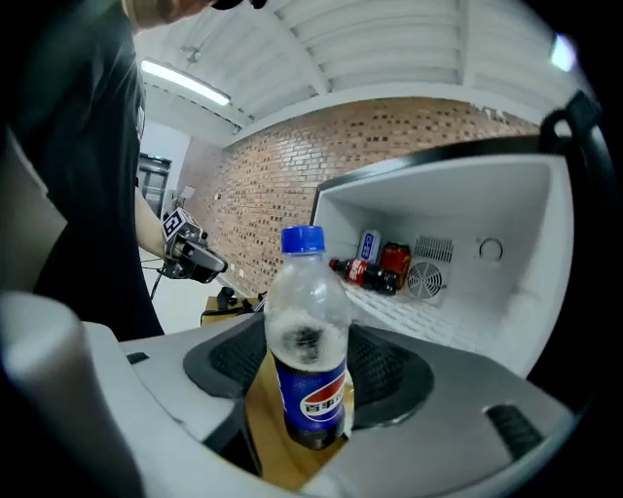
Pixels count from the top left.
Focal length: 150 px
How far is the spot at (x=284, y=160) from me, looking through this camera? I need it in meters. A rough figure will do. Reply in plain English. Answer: Estimated at 1.5 m.
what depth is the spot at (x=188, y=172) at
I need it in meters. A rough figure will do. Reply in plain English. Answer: The spot at (x=188, y=172) sits about 2.9 m away.
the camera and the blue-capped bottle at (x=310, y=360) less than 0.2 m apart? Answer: yep
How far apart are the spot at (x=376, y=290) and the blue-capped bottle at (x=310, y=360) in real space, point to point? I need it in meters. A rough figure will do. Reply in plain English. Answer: Close to 0.2 m.
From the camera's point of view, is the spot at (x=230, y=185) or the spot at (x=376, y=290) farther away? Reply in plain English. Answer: I think the spot at (x=230, y=185).
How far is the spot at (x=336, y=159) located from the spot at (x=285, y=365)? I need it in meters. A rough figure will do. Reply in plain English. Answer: Looks like 1.4 m.
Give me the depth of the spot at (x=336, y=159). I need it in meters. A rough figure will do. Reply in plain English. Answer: That's 1.2 m.
